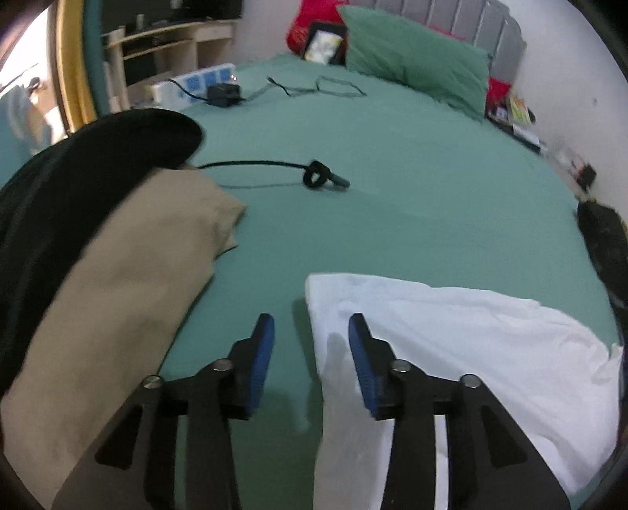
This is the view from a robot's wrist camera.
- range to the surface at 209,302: 6.1 inches.
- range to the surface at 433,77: 26.2 inches.
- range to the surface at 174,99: 12.6 inches.
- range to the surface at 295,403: 4.8 inches.
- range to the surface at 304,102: 16.1 inches.
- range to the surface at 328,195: 9.2 inches.
